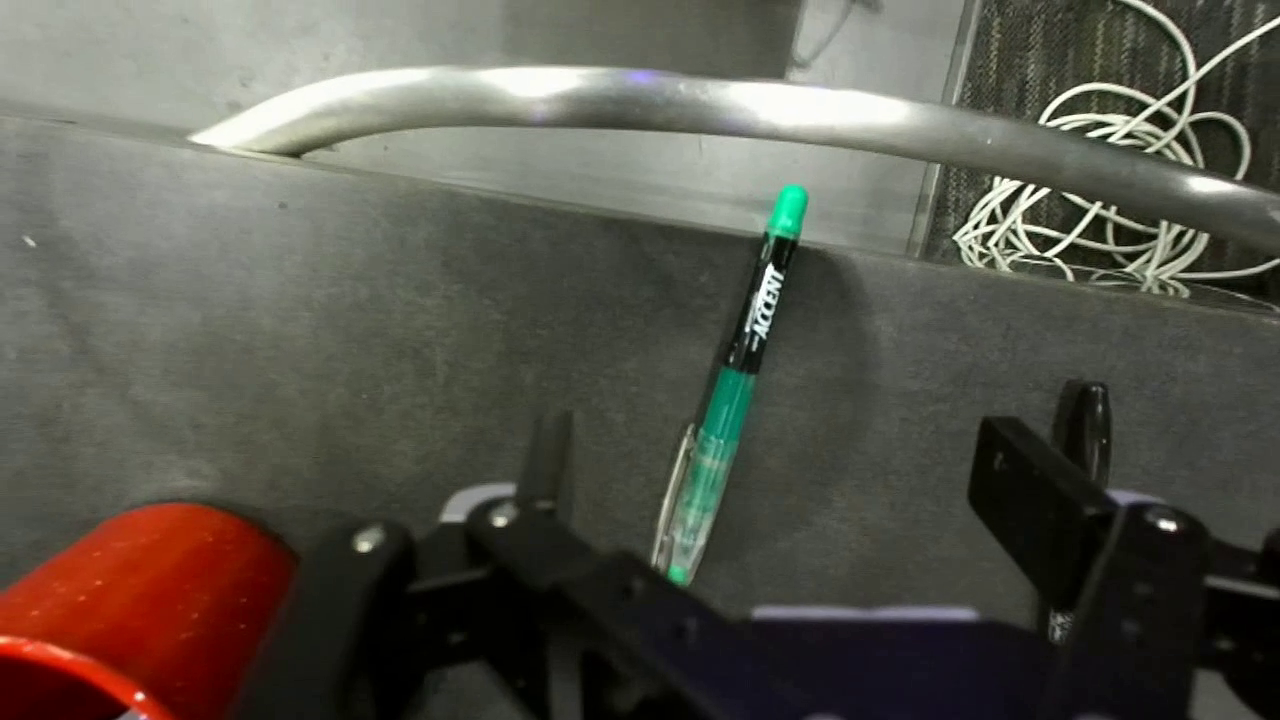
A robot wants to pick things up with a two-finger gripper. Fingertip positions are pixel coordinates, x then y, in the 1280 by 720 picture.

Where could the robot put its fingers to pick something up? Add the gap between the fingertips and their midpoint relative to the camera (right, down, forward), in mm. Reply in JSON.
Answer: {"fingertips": [[1033, 428], [1131, 411]], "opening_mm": 32, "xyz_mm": [142, 19, 235]}

